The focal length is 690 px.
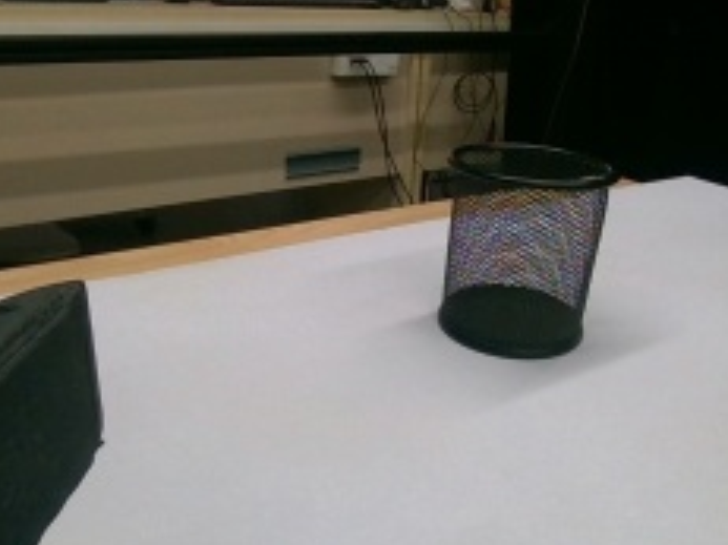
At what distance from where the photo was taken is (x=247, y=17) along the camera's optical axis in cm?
144.6

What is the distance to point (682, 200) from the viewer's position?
0.664m

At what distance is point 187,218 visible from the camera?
1.914m

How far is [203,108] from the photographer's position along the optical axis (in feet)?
4.838

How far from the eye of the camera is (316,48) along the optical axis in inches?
47.57

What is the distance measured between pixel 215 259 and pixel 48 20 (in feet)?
3.082

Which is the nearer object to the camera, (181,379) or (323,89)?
(181,379)

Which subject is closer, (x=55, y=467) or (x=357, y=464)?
(x=55, y=467)

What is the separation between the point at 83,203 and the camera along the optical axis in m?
1.432

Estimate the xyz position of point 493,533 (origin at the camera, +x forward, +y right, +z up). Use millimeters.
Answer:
(250, 47, -95)

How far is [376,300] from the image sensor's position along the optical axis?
429 mm

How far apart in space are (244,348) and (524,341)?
150 mm

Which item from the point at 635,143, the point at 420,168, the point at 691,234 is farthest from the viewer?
the point at 420,168

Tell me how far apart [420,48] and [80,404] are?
1313 millimetres

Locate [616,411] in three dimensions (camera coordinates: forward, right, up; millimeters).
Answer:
(327, 119, -66)

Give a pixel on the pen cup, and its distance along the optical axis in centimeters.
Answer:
(524, 250), 34.9 centimeters

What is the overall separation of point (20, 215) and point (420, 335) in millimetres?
1234

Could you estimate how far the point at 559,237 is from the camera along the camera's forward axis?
13.70 inches
